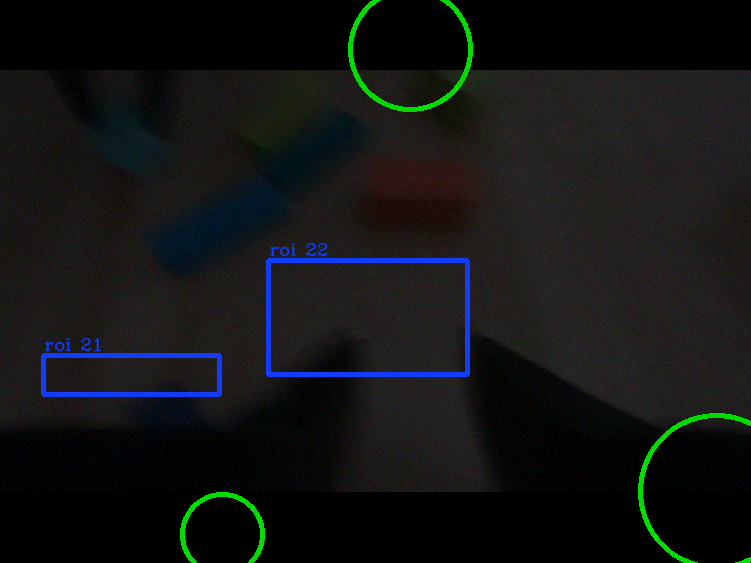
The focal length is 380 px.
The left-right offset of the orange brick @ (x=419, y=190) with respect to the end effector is 1.2 cm right.
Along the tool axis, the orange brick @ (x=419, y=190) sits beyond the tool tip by 11.9 cm.
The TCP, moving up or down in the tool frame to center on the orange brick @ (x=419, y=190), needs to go 3.0 cm up.
